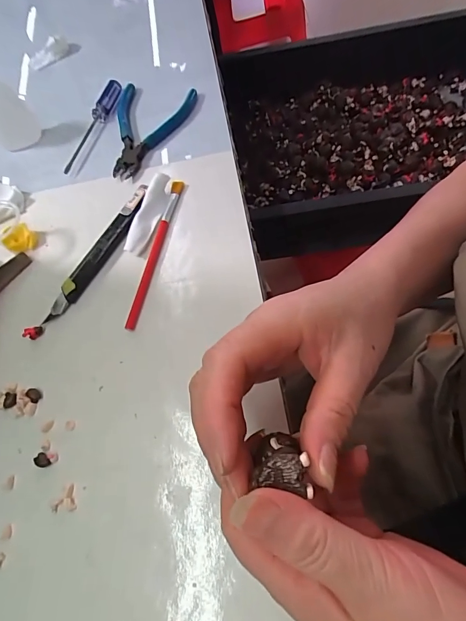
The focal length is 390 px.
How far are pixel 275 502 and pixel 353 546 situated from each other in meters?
0.033

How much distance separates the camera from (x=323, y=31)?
210.3 cm

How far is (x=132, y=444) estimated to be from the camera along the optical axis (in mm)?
259

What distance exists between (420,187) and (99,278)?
457mm

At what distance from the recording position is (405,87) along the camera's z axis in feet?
2.556

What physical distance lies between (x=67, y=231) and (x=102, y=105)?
0.499 ft

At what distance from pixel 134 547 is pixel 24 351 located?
162 millimetres

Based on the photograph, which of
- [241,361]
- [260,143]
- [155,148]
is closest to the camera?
[241,361]

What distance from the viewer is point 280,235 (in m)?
0.598

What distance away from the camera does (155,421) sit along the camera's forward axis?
0.865 ft

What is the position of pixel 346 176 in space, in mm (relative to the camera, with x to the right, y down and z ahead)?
(186, -220, 637)

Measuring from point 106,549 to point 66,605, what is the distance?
34 mm

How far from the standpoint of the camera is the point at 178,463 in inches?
9.82

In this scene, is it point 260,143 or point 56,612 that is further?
point 260,143

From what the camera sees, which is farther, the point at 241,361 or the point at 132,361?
the point at 132,361

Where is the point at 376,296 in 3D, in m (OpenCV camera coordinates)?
(0.076, -0.007, 0.206)

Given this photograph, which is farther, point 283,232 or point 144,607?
point 283,232

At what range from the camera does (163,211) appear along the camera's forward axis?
335mm

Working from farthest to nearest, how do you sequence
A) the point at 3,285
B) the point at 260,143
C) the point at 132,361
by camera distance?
the point at 260,143, the point at 3,285, the point at 132,361

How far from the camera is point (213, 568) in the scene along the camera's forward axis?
0.222m

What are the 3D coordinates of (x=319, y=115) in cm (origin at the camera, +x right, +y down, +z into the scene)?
(16.0, -36.2, 72.0)

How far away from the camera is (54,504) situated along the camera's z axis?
0.247 meters

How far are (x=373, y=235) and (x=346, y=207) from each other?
99 millimetres
